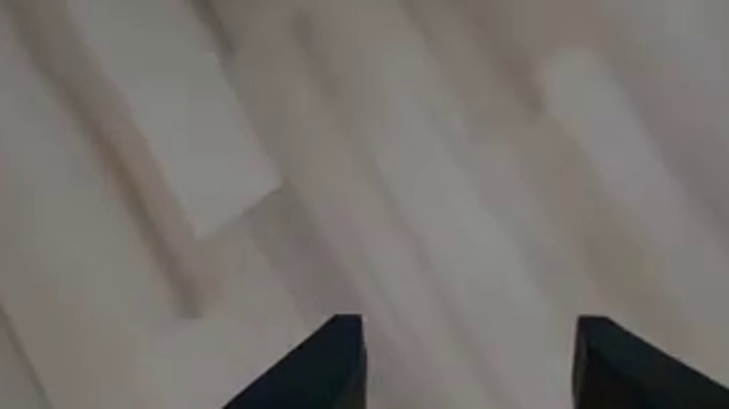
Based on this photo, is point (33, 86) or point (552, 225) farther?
point (33, 86)

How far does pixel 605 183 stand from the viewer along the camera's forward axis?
271 millimetres

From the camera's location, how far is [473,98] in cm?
28.6

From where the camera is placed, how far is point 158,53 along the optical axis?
326 millimetres

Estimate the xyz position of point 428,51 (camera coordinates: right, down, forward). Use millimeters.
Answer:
(23, -55, 292)

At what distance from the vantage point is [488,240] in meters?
0.28

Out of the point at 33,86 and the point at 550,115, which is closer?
the point at 550,115

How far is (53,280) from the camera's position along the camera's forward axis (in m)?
0.34

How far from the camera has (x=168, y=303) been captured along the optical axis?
32.2 centimetres

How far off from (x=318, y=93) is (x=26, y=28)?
0.14m

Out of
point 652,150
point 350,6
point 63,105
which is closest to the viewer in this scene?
point 652,150

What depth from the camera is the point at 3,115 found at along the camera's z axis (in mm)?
348

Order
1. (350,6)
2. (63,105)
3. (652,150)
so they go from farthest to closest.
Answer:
(63,105), (350,6), (652,150)

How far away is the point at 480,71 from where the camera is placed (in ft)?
0.94

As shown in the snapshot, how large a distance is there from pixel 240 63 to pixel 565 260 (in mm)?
143

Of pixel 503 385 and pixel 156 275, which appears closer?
pixel 503 385

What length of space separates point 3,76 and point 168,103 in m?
0.08

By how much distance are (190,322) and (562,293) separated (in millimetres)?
143

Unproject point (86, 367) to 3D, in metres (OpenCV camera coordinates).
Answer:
(-0.113, 0.067, 0.333)

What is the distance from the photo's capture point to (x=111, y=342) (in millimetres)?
330

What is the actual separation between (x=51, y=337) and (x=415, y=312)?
0.16m

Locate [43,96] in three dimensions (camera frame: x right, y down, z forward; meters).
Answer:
(-0.133, -0.045, 0.342)

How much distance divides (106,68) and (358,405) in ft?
0.90
